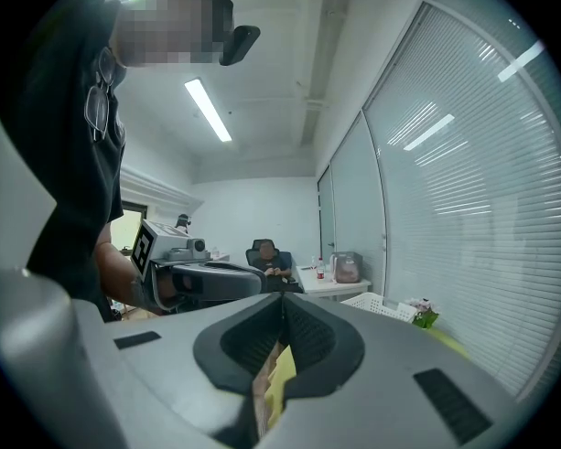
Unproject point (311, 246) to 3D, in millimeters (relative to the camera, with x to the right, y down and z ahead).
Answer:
(669, 475, 2911)

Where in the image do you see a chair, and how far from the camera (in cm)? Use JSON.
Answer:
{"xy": [253, 256], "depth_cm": 197.3}

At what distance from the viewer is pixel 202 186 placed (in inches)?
121.07

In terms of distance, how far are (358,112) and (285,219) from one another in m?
2.287

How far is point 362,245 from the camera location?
4.064 feet

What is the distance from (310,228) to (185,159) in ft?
10.876

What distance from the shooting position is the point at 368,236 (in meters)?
1.148

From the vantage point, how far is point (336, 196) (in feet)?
6.273

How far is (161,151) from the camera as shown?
6.568 ft

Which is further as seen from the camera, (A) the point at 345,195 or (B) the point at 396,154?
(A) the point at 345,195

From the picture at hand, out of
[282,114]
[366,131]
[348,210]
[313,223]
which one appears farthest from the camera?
[313,223]

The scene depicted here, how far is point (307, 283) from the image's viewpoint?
1185mm

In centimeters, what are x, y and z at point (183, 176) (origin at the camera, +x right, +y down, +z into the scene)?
(-225.8, -112.2, 274.0)

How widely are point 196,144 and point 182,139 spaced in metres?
0.332

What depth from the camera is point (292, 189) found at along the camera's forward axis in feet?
9.886

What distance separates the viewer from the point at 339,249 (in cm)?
186.4

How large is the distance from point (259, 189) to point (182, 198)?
1.715m

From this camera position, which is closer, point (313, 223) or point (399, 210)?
point (399, 210)
